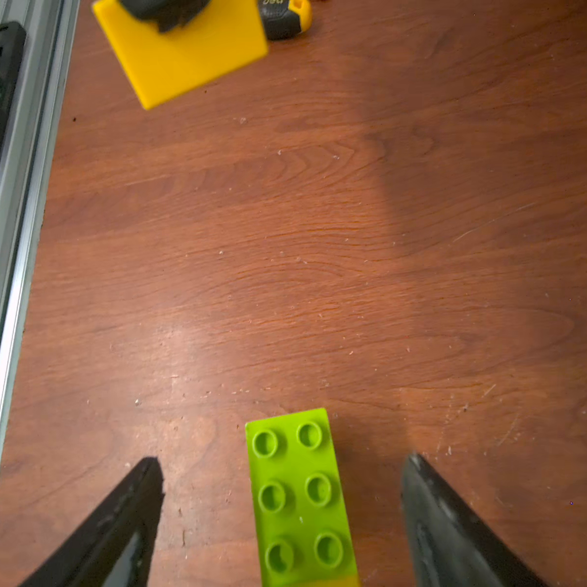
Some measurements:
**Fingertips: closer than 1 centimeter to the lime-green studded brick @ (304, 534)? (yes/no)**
No

